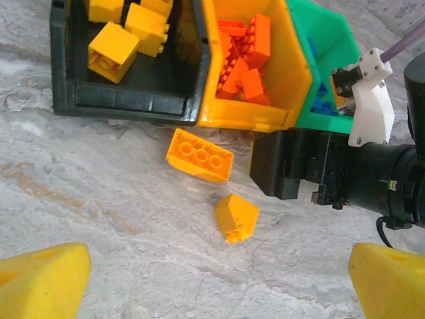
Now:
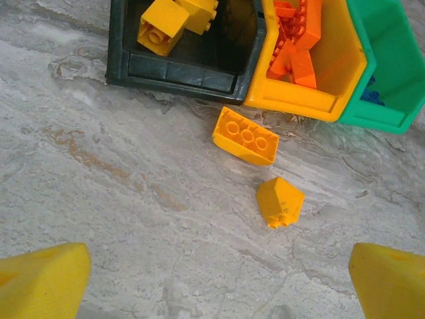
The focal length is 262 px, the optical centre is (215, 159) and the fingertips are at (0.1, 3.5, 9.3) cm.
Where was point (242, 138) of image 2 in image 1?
[196, 158]
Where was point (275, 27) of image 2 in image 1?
[219, 52]
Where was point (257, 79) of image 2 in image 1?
[207, 100]
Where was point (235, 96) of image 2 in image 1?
[187, 118]
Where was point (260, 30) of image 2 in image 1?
[205, 55]
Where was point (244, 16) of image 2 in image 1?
[192, 40]
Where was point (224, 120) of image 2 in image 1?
[177, 142]
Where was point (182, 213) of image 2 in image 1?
[139, 236]
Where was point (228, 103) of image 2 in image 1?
[181, 124]
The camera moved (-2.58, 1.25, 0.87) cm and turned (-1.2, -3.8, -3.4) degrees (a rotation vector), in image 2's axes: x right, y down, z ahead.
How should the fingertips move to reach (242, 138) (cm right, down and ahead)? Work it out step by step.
In image 1: (196, 158)
Lens distortion: small
Corrected for the turn = (196, 158) rotated by (1.2, 3.8, 3.4) degrees = (214, 152)
Parallax in x = 214 − 242 = -28 px
Pixels from centre = 214 − 215 = -1 px
Depth = (focal length × move right − pixels from centre × move ahead) ÷ parallax = (262 × (-2.58) − (-1) × 0.87) ÷ (-28) = (-675.96 − (-0.87)) ÷ (-28) = -675.09 ÷ (-28) = 24.1 cm
Right of the camera = (x − centre x) × depth ÷ focal length = (242 − 215) × 24.1 ÷ 262 = 2.5 cm
Down from the camera = (y − centre y) × depth ÷ focal length = (138 − 159) × 24.1 ÷ 262 = -1.9 cm
From the fingertips = (right, down, depth) − fingertips = (2.5, -1.9, 24.1) − (0.1, 3.5, 9.3) = (2.4, -5.4, 14.8) cm
Between the fingers? no
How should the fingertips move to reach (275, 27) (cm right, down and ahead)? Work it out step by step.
In image 1: (219, 52)
Lens distortion: small
Corrected for the turn = (219, 52) rotated by (1.2, 3.8, 3.4) degrees = (243, 46)
Parallax in x = 243 − 275 = -32 px
Pixels from centre = 243 − 215 = 28 px
Depth = (focal length × move right − pixels from centre × move ahead) ÷ parallax = (262 × (-2.58) − 28 × 0.87) ÷ (-32) = (-675.96 − 24.36) ÷ (-32) = -700.32 ÷ (-32) = 21.9 cm
Right of the camera ≈ 5.0 cm
Down from the camera ≈ -11.2 cm
From the fingertips = (right, down, depth) − fingertips = (5.0, -11.2, 21.9) − (0.1, 3.5, 9.3) = (4.9, -14.7, 12.6) cm
Between the fingers? no
